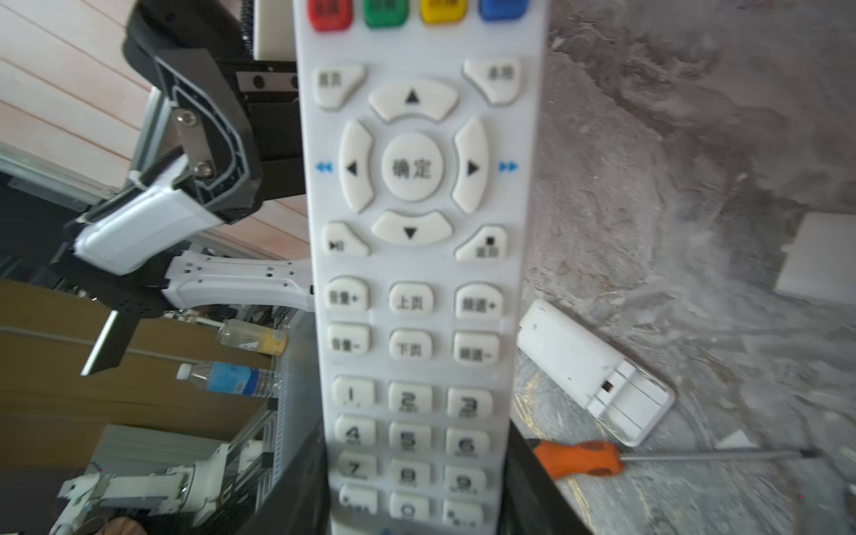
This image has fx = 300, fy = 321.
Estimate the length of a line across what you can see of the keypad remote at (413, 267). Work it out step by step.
Real size ≈ 4.4 cm
Edges: (313, 267), (521, 267)
Size in the image = 521 − 313 = 208 px
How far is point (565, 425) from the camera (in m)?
0.269
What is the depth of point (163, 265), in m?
0.389
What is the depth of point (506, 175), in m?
0.056
